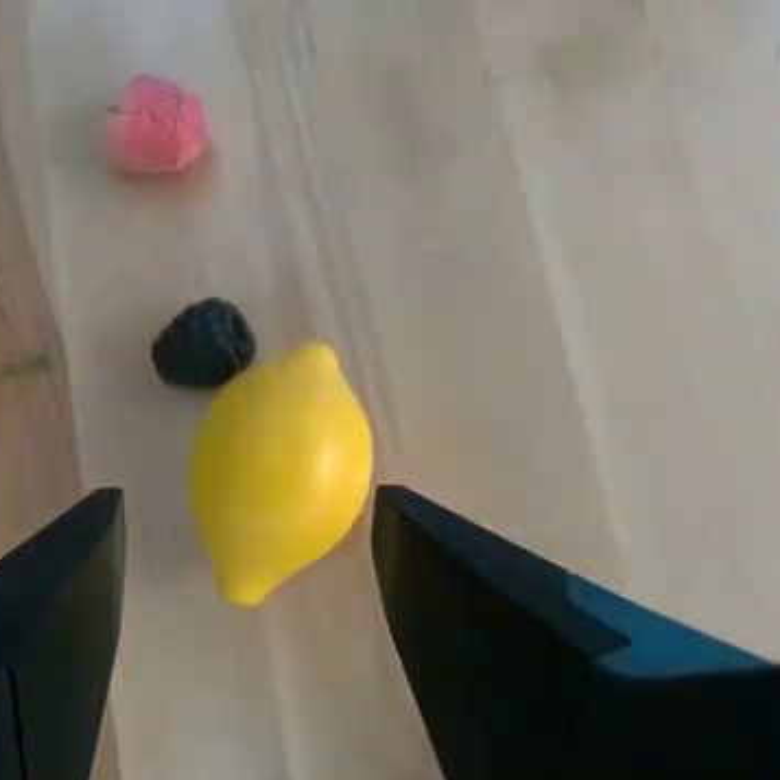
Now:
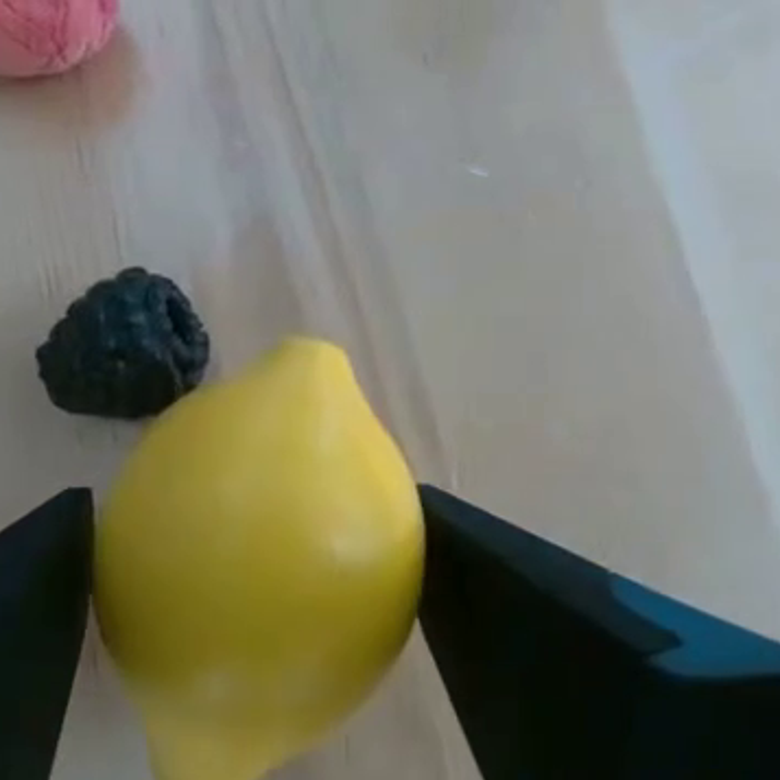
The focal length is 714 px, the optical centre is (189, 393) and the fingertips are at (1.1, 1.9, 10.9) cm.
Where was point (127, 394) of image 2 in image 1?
[207, 374]
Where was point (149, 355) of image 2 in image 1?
[221, 349]
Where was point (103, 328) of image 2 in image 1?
[195, 333]
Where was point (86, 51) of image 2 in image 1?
[186, 162]
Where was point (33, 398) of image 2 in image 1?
[146, 373]
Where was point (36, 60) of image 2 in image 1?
[156, 168]
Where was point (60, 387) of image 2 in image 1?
[165, 369]
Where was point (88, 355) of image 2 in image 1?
[185, 350]
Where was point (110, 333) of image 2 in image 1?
[199, 336]
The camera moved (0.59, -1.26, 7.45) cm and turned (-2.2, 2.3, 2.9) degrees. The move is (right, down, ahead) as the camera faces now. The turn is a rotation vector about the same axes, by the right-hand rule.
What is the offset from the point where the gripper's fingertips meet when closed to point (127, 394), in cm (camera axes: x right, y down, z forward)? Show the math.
Same point in image 1: (207, 374)
Lens distortion: small
With the camera's turn undone = (207, 374) rotated by (2.2, -2.3, -2.9) degrees = (177, 346)
Shift in x = 177 - 127 = 50 px
Pixels from centre = 177 - 189 = -12 px
Depth = (focal length * move right - pixels from centre * move ahead) / shift = (714 * 0.59 - (-12) * 7.45) / 50 = (421.26 - (-89.4)) / 50 = 510.66 / 50 = 10.2 cm
Right of the camera = (x - centre x) * depth / focal length = (127 - 189) * 10.2 / 714 = -0.9 cm
Down from the camera = (y - centre y) * depth / focal length = (394 - 393) * 10.2 / 714 = 0.0 cm
Offset = (right, down, depth) - fingertips = (-0.9, 0.0, 10.2) - (1.1, 1.9, 10.9) = (-2.0, -1.9, -0.7) cm
Would the fingertips close on that exact spot? no
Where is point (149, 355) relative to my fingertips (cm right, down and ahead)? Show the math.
Same point in image 1: (221, 349)
Lens distortion: small
With the camera's turn undone = (221, 349) rotated by (2.2, -2.3, -2.9) degrees = (189, 321)
Shift in x = 189 - 149 = 40 px
Pixels from centre = 189 - 189 = 0 px
Depth = (focal length * move right - pixels from centre * move ahead) / shift = (714 * 0.59 - 0 * 7.45) / 40 = (421.26 - 0) / 40 = 421.26 / 40 = 10.5 cm
Right of the camera = (x - centre x) * depth / focal length = (149 - 189) * 10.5 / 714 = -0.6 cm
Down from the camera = (y - centre y) * depth / focal length = (355 - 393) * 10.5 / 714 = -0.6 cm
Offset = (right, down, depth) - fingertips = (-0.6, -0.6, 10.5) - (1.1, 1.9, 10.9) = (-1.7, -2.5, -0.4) cm
Would the fingertips close on that exact spot? no
